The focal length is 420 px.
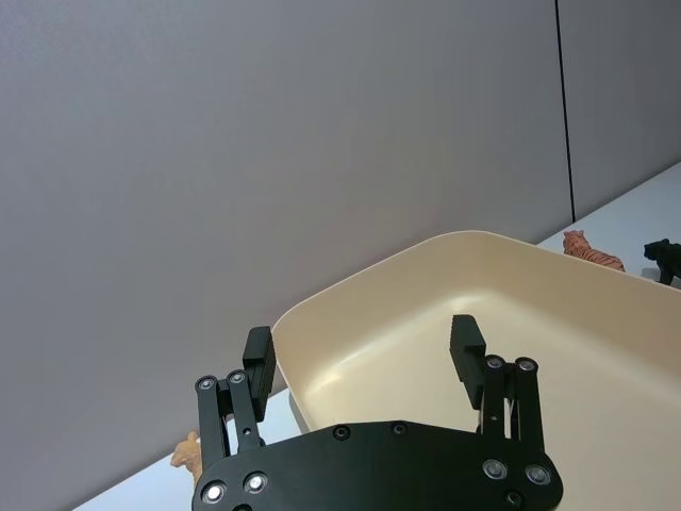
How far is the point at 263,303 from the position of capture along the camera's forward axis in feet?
1.267

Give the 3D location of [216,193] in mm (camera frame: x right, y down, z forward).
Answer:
(-104, -46, 346)

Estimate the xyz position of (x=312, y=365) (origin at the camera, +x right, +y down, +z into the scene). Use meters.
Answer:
(-0.028, 0.108, 0.388)

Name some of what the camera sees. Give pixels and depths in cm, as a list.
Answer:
- black toy (662, 256): 37.5 cm

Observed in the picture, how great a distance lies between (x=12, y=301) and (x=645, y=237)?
629 millimetres

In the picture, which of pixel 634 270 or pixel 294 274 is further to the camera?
pixel 634 270

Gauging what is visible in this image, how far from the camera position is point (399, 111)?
0.408 m

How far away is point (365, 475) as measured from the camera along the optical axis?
111mm

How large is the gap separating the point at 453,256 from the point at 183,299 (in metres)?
0.270

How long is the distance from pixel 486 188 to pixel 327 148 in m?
0.208

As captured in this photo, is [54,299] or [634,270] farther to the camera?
[634,270]

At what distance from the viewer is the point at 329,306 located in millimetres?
401

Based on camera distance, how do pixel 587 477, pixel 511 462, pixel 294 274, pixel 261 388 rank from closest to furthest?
1. pixel 511 462
2. pixel 261 388
3. pixel 587 477
4. pixel 294 274

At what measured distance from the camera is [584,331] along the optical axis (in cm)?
34.5

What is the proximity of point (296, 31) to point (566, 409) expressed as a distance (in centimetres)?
35.9

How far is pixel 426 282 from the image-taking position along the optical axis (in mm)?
443

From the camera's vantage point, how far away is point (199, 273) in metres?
0.353

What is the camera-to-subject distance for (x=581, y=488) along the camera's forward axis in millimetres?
251
